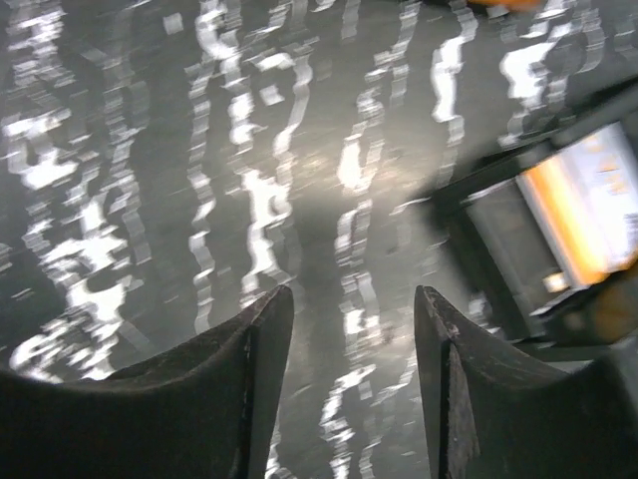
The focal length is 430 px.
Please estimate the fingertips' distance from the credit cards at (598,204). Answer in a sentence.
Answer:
From the fingertips, the distance to the credit cards at (598,204) comes to 202 mm.
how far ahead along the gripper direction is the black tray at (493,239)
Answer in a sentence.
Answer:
The gripper's remaining advance to be level with the black tray at (493,239) is 82 mm.
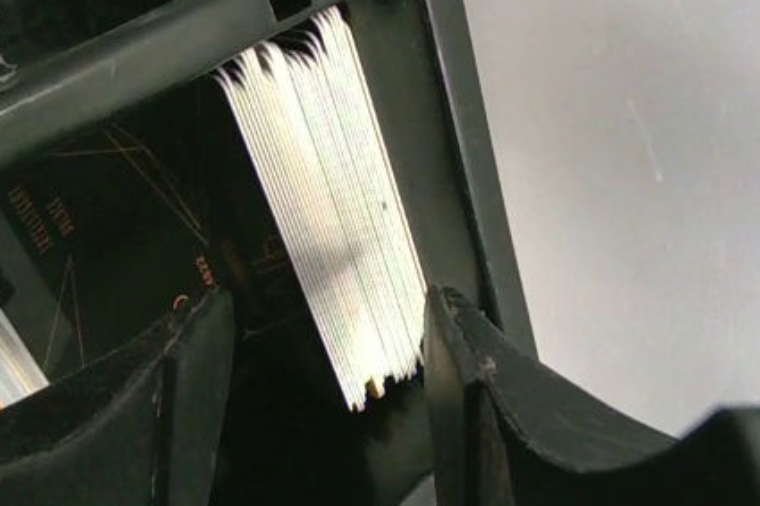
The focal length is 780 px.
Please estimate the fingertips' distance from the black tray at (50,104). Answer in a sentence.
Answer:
From the fingertips, the distance to the black tray at (50,104) comes to 68 mm.
